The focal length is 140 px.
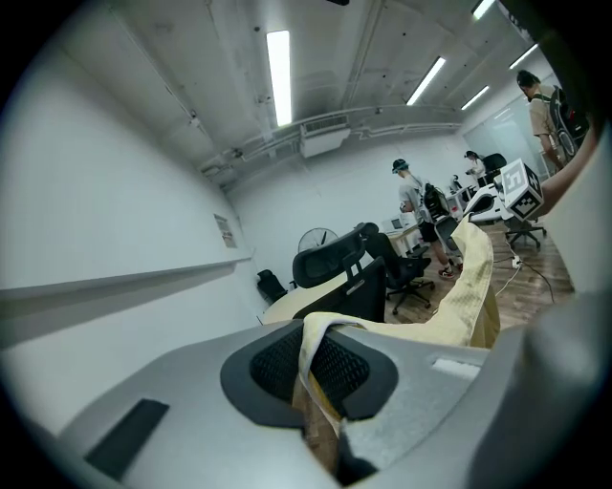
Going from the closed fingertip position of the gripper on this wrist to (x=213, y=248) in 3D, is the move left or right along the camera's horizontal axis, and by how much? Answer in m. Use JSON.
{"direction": "left", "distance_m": 1.089}

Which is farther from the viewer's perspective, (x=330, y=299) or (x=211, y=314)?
(x=211, y=314)

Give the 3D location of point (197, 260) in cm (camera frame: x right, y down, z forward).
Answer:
(-100.4, 14.8, 115.6)

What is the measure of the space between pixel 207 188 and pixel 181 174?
0.671 m

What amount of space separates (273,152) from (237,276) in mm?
2495

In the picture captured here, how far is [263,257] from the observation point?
2.812 m

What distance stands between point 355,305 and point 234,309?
1579 mm

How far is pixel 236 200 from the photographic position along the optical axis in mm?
2818

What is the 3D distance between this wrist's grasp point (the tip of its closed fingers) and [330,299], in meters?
0.413

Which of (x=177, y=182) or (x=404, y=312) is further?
(x=404, y=312)

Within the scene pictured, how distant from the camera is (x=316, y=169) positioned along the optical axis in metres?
2.969

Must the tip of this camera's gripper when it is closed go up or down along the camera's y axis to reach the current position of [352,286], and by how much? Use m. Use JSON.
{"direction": "down", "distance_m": 0.098}

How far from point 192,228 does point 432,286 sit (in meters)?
2.921

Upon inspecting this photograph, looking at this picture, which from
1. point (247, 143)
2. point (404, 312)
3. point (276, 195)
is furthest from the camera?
point (276, 195)

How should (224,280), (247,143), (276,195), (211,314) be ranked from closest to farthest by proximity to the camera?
(211,314) < (224,280) < (247,143) < (276,195)

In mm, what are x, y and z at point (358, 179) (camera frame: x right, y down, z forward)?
(1208, -1504, 3036)

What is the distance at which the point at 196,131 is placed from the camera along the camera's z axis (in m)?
1.274

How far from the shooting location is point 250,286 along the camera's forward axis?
7.367 feet

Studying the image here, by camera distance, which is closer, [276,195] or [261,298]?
[261,298]

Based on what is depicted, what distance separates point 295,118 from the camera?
2.127 meters

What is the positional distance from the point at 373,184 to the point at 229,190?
3.234 meters

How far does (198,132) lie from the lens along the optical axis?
1.307 metres

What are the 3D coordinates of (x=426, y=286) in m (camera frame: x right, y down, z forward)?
(1.675, 0.577, 1.603)

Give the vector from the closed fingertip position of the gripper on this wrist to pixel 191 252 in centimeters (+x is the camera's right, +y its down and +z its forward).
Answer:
(-105.1, 2.3, 101.3)

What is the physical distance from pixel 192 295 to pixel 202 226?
0.810m

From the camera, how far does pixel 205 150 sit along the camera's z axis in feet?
5.378

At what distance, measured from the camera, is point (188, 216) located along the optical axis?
128.2cm
